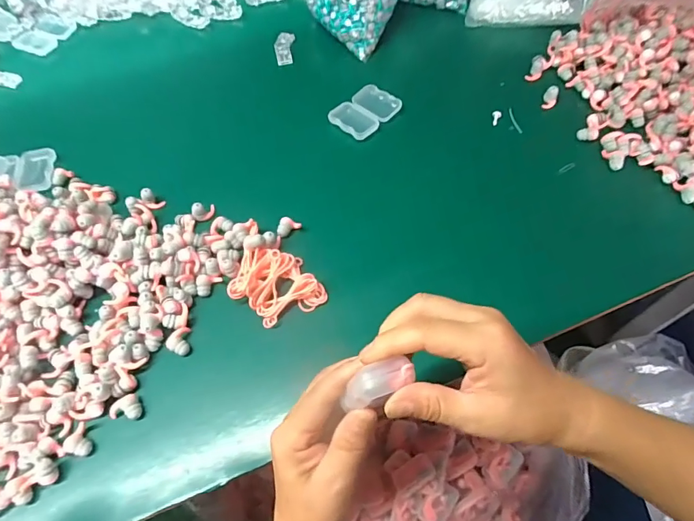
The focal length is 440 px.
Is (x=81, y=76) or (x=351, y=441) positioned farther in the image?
(x=81, y=76)

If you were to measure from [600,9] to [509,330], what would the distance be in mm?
477

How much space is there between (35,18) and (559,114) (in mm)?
730

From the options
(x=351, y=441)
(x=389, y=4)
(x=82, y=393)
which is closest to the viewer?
(x=351, y=441)

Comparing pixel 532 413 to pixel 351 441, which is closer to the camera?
pixel 532 413

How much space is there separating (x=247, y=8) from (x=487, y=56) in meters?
0.351

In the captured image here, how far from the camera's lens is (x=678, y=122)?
0.472m

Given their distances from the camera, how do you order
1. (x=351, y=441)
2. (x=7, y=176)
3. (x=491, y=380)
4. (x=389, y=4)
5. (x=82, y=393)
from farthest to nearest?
(x=389, y=4)
(x=7, y=176)
(x=82, y=393)
(x=351, y=441)
(x=491, y=380)

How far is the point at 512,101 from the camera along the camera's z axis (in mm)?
524

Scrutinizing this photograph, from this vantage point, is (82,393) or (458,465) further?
(458,465)

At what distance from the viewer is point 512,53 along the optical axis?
557mm

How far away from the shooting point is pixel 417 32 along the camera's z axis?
0.624m

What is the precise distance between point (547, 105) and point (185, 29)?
0.506 metres

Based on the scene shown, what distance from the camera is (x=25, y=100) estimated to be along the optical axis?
57.0 centimetres

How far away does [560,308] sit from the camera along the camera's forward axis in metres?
0.498

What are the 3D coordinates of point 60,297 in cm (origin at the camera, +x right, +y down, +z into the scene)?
(-24.9, 3.2, 38.0)

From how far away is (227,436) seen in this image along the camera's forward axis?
34.3 centimetres

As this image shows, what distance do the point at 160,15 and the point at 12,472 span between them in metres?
0.601

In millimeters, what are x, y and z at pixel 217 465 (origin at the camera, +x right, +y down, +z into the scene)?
(-98, 155, 330)

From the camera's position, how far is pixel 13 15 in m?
0.635

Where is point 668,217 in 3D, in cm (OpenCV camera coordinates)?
(32.5, -4.4, 44.3)

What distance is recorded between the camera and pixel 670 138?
46.5 cm

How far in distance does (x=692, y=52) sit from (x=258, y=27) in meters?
0.544
